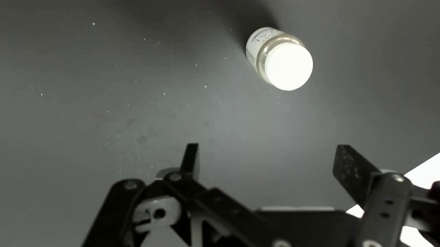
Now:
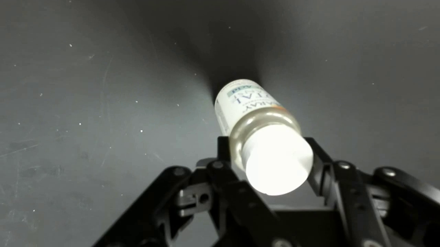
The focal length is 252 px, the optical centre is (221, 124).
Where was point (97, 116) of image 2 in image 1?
[173, 84]
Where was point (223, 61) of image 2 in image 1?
[248, 11]
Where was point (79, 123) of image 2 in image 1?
[164, 93]
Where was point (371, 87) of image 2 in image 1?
out of view
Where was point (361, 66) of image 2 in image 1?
out of view
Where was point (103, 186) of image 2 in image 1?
[191, 136]
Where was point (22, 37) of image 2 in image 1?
[115, 44]
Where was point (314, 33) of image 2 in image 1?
out of view
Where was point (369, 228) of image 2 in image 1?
on the gripper
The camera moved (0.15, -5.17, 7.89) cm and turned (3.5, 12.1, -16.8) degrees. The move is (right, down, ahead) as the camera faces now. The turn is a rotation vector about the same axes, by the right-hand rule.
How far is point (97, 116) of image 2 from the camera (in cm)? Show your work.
Match in image 1: (173, 84)
Lens distortion: small
Without the rotation = (173, 84) rotated by (-3.5, -12.1, 16.8) degrees = (129, 77)
Disparity in y = 77 − 116 = -39 px
Pixels from centre = 77 − 124 = -47 px
Depth = (focal length × move down − pixels from centre × move ahead) ÷ disparity = (252 × (-5.17) − (-47) × 7.89) ÷ (-39) = (-1302.84 − (-370.83)) ÷ (-39) = -932.01 ÷ (-39) = 23.9 cm
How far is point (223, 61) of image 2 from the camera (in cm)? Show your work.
Match in image 1: (248, 11)
Lens distortion: small
Without the rotation = (248, 11) rotated by (-3.5, -12.1, 16.8) degrees = (224, 35)
Disparity in y = 35 − 61 = -26 px
Pixels from centre = 35 − 124 = -89 px
Depth = (focal length × move down − pixels from centre × move ahead) ÷ disparity = (252 × (-5.17) − (-89) × 7.89) ÷ (-26) = (-1302.84 − (-702.21)) ÷ (-26) = -600.63 ÷ (-26) = 23.1 cm
